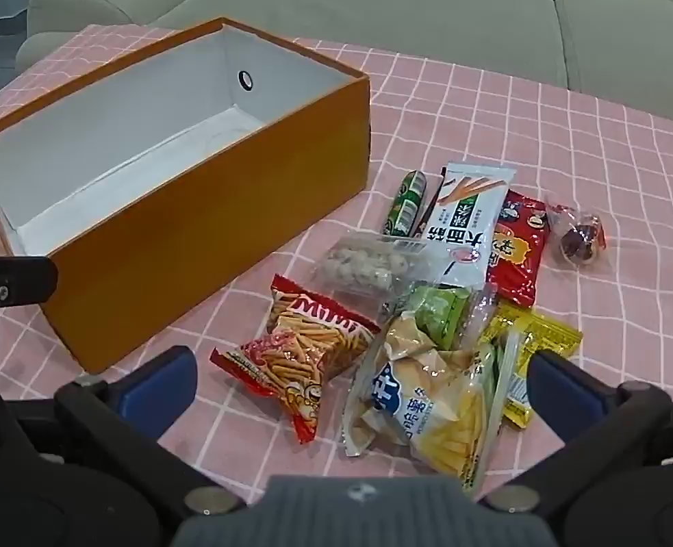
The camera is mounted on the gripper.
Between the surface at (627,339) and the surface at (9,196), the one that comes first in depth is the surface at (627,339).
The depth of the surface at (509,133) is 52.1 cm.
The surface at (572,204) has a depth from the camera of 44.7 cm.
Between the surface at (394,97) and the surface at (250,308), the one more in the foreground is the surface at (250,308).
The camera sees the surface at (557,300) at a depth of 37.3 cm.
